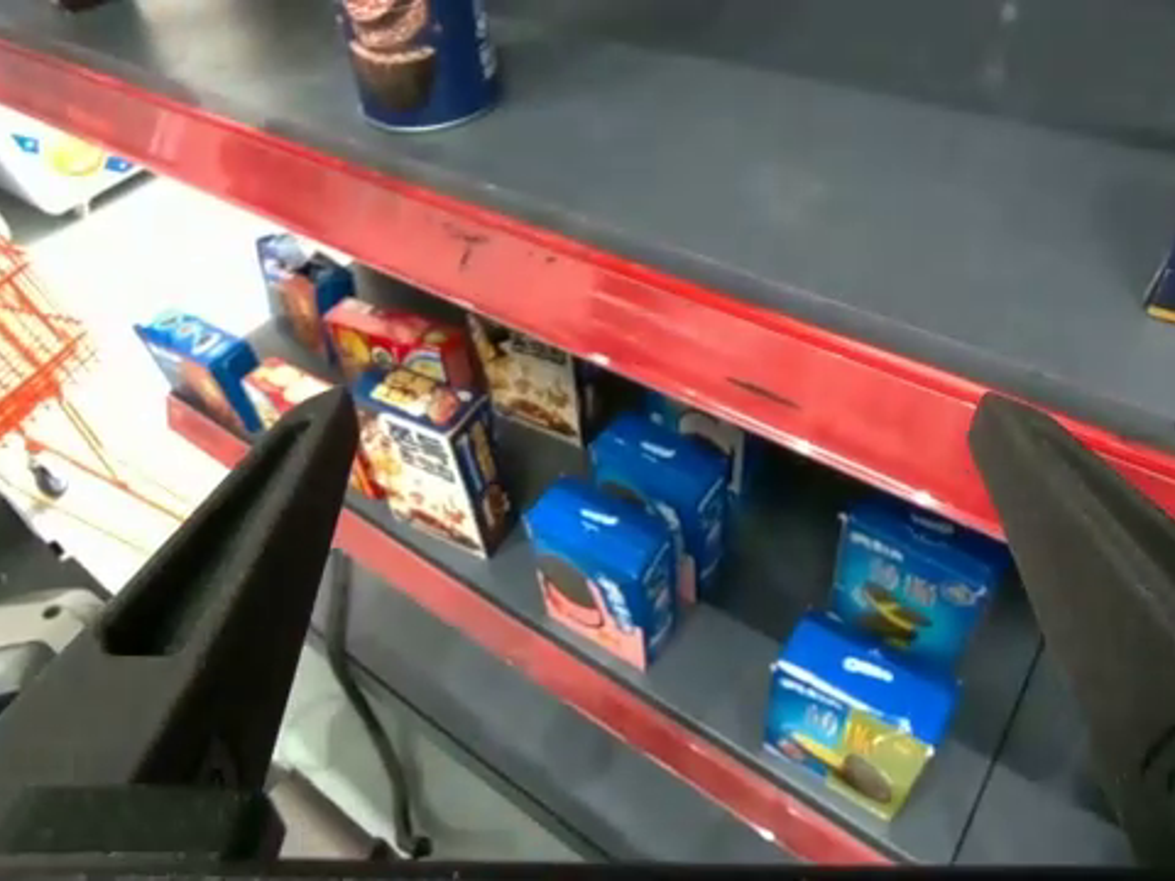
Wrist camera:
**Question:** Determine whether the dark blue cracker box located at (857, 710) is narrower than 0.2 m. (yes/no)
**Answer:** yes

**Question:** Seen from the camera, which is farther off, the dark blue cracker box located at (857, 710) or the can located at (424, 57)?
**Answer:** dark blue cracker box

**Question:** Calculate the distance from the can located at (424, 57) to the grey shelf board located at (906, 170). Give it in meters. Round it. Leave out the unit.
**Answer:** 0.18

